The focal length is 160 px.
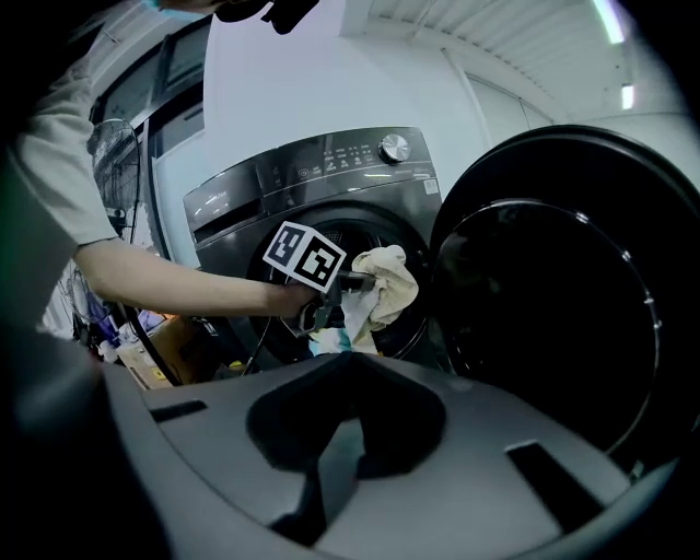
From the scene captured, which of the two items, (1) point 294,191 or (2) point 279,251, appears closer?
(2) point 279,251

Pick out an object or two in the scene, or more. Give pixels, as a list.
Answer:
- plain white wall [286, 77]

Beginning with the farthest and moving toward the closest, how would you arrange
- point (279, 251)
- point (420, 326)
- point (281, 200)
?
1. point (420, 326)
2. point (281, 200)
3. point (279, 251)

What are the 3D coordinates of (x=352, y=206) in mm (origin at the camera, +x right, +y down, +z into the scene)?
(-1, -135, 322)

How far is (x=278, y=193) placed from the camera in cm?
28.7

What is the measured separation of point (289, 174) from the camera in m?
0.281

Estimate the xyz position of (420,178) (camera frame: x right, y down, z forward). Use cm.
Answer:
(15.4, -21.5, 33.6)

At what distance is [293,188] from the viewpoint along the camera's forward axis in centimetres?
28.9

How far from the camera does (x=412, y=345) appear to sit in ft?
1.462

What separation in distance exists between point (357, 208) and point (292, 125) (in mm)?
790

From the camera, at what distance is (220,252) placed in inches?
11.68

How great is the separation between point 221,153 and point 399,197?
0.986 m

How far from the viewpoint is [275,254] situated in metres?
0.209

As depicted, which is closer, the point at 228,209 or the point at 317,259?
the point at 317,259

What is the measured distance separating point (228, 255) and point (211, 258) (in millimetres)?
46

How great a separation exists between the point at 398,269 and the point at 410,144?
29.2 centimetres

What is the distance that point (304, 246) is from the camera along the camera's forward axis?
19.3 centimetres

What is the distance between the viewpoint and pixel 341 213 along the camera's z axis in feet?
1.068
